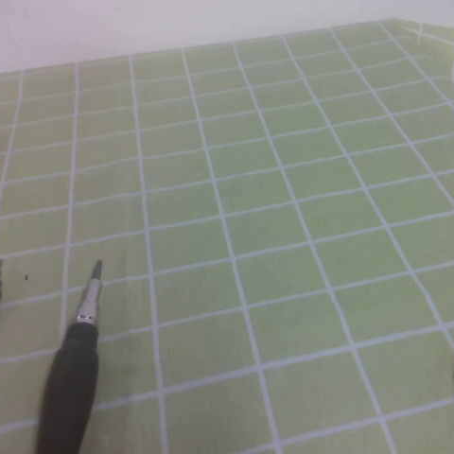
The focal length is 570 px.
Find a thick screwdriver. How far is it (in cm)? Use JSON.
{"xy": [73, 378], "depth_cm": 27.6}
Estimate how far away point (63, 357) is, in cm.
28.6
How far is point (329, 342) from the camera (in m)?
0.295
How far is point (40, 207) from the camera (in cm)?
38.9
